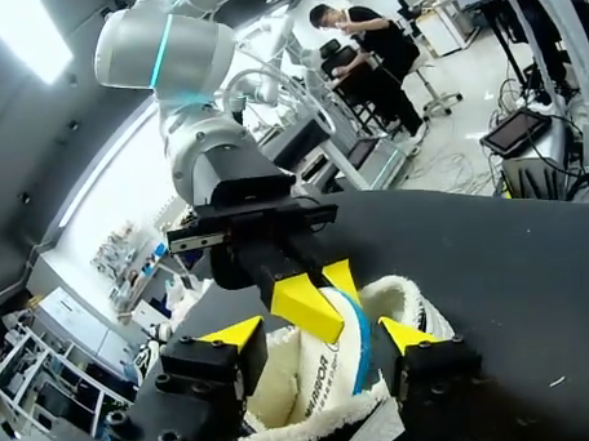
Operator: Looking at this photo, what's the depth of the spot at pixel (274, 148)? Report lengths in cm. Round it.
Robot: 148 cm
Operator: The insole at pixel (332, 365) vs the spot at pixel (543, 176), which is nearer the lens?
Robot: the insole at pixel (332, 365)
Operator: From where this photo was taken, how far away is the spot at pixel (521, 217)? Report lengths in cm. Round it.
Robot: 14 cm
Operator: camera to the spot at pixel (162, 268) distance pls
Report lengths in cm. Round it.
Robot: 406 cm
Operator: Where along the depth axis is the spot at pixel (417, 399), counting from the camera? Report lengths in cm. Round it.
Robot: 6 cm
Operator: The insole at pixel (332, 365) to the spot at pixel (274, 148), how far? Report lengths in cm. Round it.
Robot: 144 cm
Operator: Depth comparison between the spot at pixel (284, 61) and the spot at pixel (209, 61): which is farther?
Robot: the spot at pixel (284, 61)
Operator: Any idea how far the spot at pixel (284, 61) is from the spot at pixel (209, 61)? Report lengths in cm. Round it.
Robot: 155 cm
